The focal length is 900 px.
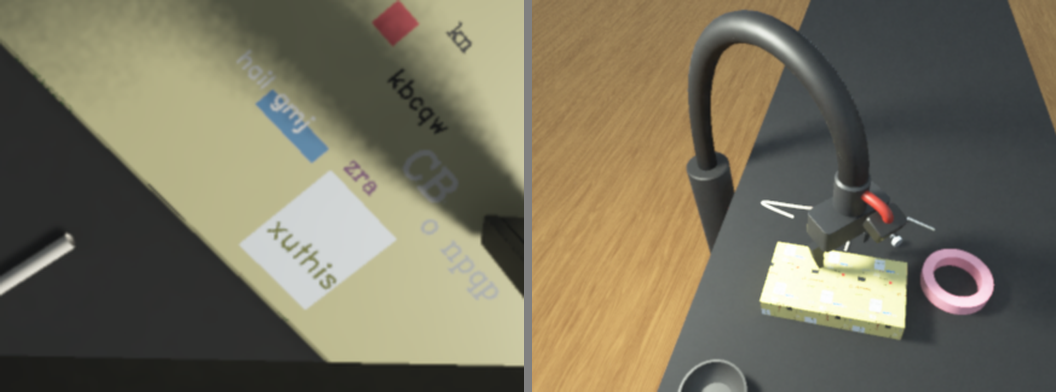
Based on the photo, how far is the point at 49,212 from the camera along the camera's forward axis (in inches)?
7.10

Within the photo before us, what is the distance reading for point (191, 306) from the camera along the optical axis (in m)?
0.19

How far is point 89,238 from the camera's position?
18.4 cm

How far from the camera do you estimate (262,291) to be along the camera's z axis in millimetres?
146

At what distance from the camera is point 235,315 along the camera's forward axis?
0.20 metres

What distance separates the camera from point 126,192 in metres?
0.18

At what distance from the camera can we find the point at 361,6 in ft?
0.42

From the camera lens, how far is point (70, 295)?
0.19 meters
